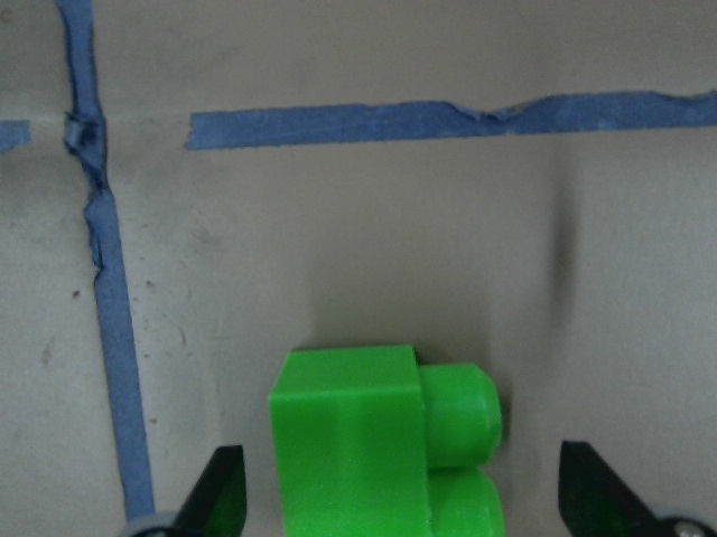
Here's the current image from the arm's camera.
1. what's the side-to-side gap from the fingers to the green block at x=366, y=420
left by 0.010 m
